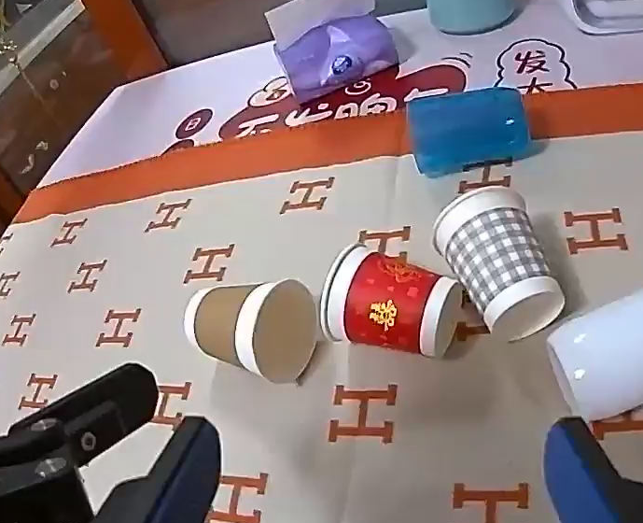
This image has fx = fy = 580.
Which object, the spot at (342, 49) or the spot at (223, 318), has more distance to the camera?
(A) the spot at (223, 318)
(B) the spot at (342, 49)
(B) the spot at (342, 49)
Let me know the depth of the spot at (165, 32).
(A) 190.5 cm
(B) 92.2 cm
(B) 92.2 cm
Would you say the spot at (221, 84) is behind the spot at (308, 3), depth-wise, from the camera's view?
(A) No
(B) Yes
(B) Yes
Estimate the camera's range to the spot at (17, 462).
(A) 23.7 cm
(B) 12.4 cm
(B) 12.4 cm
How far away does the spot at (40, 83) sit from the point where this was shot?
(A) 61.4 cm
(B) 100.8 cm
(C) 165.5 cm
(C) 165.5 cm
